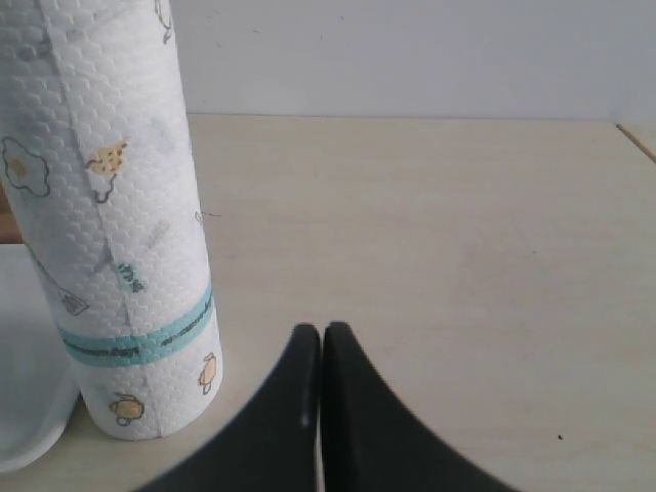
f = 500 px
What's the camera depth reading for point (x=515, y=247)? In centimeters, please.

Close to 44.2 centimetres.

Depth to point (x=496, y=336), please. In centimeters, please.

Roughly 35.6 centimetres from the viewpoint.

in the picture how much farther away point (x=488, y=120) is than point (x=92, y=37)
In centimeters, please.

That's about 49.5 centimetres.

Depth estimate for point (x=259, y=78), please. In centimeters, please.

Roughly 64.3 centimetres.

